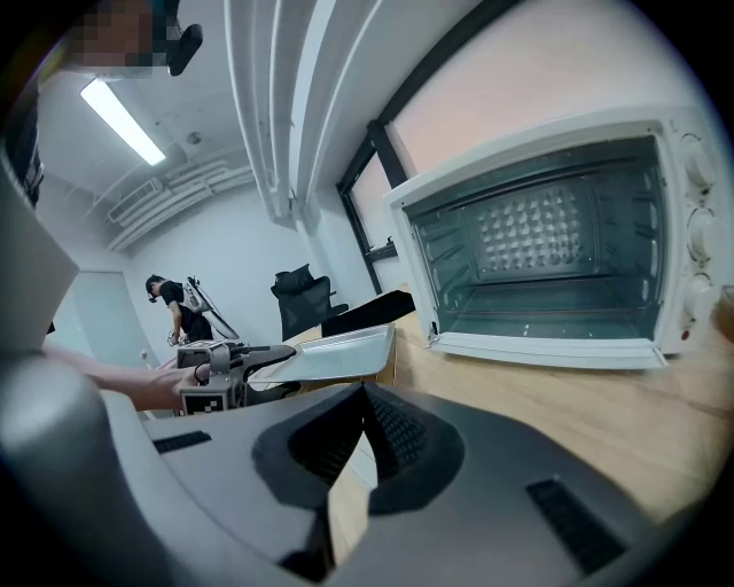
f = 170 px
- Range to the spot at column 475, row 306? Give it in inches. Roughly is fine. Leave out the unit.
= 13
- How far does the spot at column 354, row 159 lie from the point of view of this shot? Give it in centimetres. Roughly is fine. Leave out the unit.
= 124
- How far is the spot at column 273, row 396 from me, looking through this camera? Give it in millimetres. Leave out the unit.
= 232
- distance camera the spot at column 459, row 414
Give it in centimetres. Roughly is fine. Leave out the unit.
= 6
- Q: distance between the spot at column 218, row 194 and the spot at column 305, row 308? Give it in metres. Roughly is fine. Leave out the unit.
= 2.52
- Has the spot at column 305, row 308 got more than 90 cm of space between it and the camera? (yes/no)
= Yes
